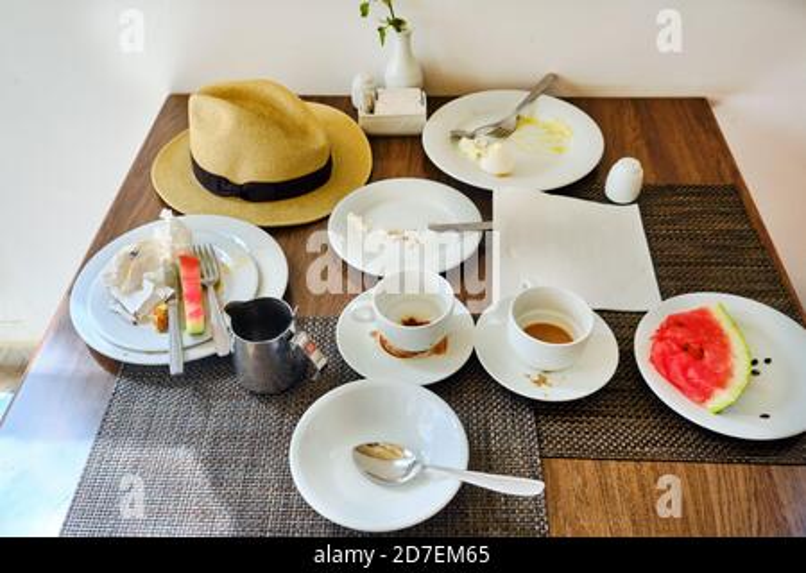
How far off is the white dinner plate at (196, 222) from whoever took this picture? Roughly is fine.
1179 mm
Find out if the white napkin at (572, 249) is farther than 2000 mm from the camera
no
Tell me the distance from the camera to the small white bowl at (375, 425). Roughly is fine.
992 mm
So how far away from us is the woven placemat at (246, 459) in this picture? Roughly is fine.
972 mm
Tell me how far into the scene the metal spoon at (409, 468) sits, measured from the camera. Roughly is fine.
947 mm
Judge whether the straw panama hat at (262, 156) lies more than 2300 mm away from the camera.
no
